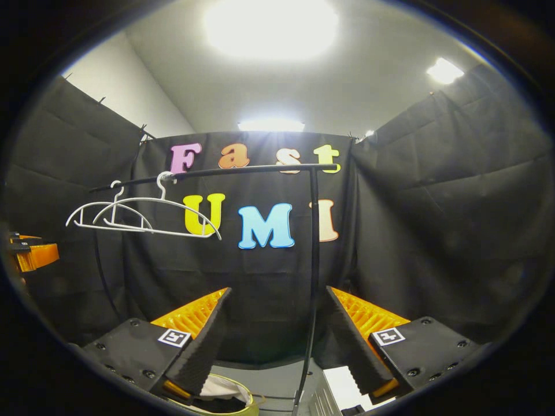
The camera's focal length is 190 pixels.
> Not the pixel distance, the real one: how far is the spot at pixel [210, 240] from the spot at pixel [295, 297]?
around 65.5 centimetres
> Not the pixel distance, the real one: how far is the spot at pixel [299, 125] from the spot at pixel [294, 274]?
around 272.3 centimetres
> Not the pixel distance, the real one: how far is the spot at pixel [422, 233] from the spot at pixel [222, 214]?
around 111.1 centimetres
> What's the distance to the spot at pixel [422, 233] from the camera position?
around 60.7 centimetres
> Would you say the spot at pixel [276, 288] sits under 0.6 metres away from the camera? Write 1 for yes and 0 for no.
0
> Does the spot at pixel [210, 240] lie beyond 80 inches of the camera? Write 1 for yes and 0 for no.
0
